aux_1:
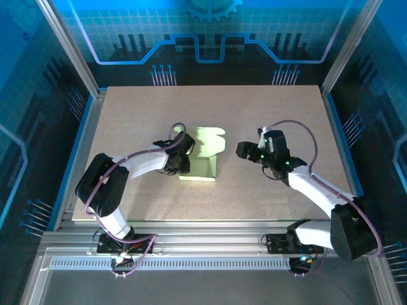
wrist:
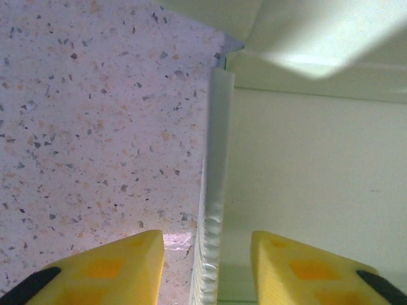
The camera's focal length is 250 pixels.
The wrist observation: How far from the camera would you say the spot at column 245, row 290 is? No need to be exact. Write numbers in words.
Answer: Five inches
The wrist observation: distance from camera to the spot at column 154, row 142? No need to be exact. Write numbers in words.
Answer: Four inches
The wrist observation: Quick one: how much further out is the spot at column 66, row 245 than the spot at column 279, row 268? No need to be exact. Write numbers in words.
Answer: Two inches
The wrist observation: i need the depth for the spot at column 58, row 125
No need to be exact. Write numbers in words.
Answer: Four inches
